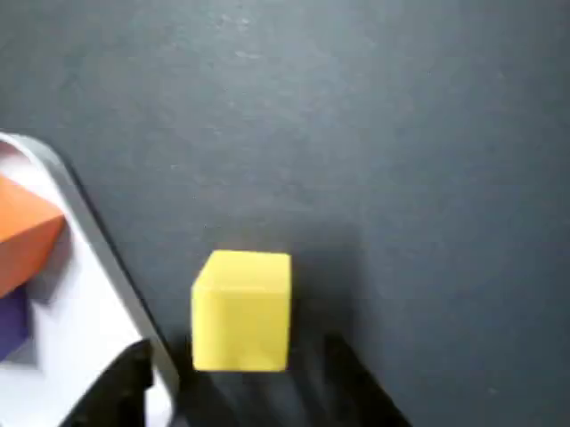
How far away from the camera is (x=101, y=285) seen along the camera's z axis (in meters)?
0.095

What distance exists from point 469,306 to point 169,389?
0.317ft

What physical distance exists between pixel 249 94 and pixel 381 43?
0.118 ft

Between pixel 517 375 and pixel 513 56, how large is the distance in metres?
0.102

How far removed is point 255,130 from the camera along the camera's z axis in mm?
84

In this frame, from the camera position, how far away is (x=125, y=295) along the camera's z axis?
0.090m

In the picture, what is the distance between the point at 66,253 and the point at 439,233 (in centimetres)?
11.1

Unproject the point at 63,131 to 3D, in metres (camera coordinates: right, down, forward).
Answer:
(-0.060, -0.024, 0.084)

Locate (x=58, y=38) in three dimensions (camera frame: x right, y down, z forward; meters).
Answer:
(-0.059, -0.047, 0.079)

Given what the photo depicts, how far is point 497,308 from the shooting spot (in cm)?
9.9

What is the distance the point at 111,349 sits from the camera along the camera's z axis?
10.1 centimetres

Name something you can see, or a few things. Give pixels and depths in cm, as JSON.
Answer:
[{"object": "orange block", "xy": [22, 240], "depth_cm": 7.6}, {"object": "yellow block", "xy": [240, 310], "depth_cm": 6.9}]

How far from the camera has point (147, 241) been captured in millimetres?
93

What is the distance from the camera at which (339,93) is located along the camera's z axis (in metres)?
0.082

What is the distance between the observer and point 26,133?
0.278 ft
